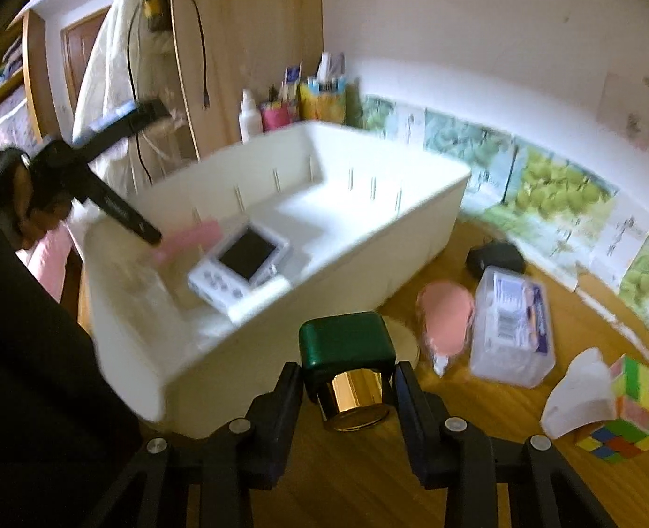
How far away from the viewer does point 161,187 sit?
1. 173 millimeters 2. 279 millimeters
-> 2
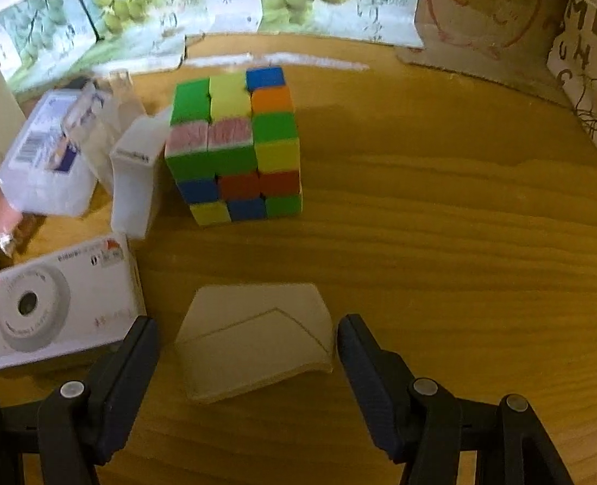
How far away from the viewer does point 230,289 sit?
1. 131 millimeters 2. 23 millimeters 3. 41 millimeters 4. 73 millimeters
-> 1
